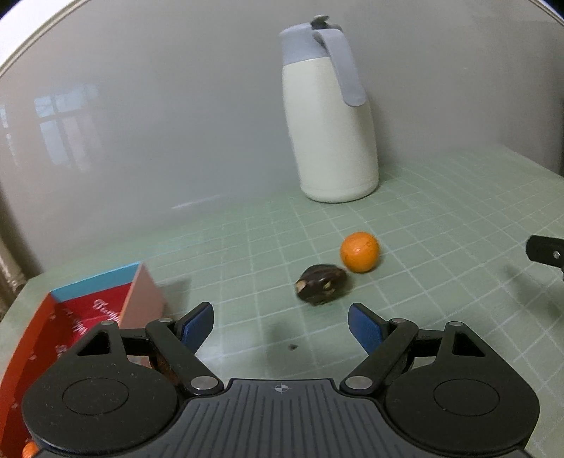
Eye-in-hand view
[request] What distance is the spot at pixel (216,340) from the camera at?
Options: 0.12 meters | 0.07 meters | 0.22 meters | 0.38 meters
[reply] 0.22 meters
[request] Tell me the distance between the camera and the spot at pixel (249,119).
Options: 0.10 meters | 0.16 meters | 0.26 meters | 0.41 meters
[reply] 0.41 meters
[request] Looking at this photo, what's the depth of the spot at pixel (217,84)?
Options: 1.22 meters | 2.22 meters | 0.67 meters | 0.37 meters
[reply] 0.37 meters
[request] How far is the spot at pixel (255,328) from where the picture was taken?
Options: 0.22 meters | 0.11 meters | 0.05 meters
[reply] 0.22 meters
